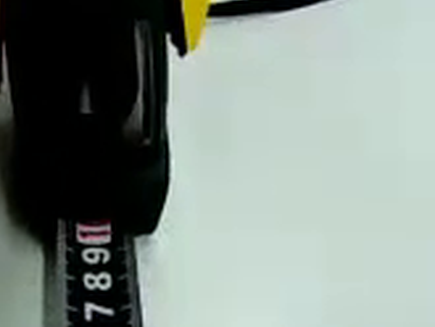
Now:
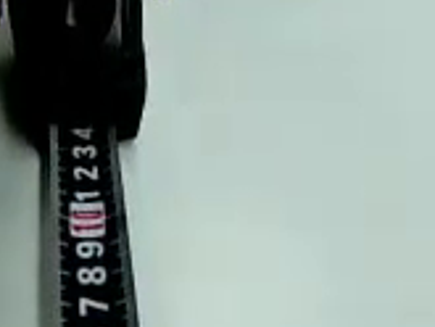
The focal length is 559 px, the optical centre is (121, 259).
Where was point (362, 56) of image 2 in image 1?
[399, 125]
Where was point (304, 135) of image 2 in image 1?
[336, 224]
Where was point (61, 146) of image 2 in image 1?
[71, 239]
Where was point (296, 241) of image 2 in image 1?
out of view
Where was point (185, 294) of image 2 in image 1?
out of view
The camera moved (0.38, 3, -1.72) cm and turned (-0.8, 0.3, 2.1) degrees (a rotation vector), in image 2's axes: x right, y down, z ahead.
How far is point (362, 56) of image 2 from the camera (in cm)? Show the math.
Same point in image 1: (399, 125)
Lens distortion: too large to triangulate
Depth by eye ≈ 23.4 cm
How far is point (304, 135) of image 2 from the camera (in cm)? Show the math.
Same point in image 1: (336, 224)
Lens distortion: too large to triangulate
Depth by eye ≈ 20.5 cm
